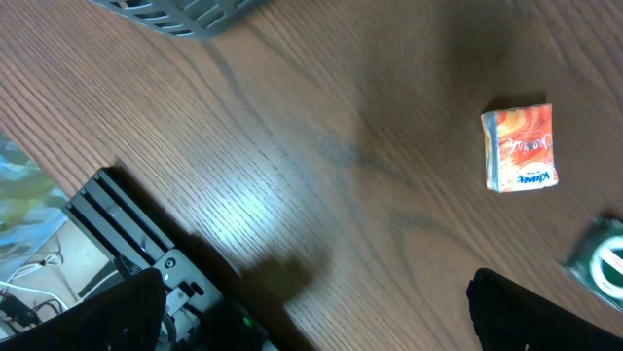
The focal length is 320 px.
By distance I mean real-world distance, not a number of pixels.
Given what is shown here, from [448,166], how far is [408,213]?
2.35 inches

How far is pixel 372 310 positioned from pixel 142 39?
0.356 meters

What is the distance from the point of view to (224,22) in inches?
11.12

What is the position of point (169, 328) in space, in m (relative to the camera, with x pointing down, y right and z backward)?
(0.139, -0.132, -0.288)

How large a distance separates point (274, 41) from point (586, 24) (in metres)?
0.294

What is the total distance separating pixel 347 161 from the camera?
31.1cm

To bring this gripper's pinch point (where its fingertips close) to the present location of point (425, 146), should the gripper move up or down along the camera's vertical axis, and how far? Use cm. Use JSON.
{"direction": "up", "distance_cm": 6.3}

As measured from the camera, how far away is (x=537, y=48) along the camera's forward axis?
297 mm

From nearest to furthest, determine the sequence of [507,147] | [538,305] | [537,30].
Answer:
[538,305]
[507,147]
[537,30]

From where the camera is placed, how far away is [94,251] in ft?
1.074

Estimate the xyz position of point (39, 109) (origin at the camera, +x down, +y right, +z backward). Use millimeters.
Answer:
(-69, -282, -321)

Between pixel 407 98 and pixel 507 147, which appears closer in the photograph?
pixel 507 147

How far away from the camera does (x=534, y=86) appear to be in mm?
299

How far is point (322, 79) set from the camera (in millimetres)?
307

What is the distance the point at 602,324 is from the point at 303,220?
31.4cm

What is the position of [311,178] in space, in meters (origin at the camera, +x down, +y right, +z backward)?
(0.002, -0.003, -0.314)

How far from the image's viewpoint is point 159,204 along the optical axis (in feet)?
1.057

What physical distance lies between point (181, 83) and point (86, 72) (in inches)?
3.92

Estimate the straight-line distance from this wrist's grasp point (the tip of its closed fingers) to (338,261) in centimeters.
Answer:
23.1

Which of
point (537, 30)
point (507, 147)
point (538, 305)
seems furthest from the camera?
point (537, 30)

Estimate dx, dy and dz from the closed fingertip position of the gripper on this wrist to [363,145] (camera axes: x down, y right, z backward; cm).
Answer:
(-6.4, 5.0, -21.4)

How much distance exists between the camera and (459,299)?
0.316m

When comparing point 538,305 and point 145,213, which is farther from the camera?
point 145,213

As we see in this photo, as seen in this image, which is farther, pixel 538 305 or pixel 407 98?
pixel 407 98

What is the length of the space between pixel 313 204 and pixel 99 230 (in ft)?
0.694

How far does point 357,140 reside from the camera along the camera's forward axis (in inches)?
12.18

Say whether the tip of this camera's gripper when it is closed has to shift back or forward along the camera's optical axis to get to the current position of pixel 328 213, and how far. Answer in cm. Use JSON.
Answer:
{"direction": "forward", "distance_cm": 22.0}
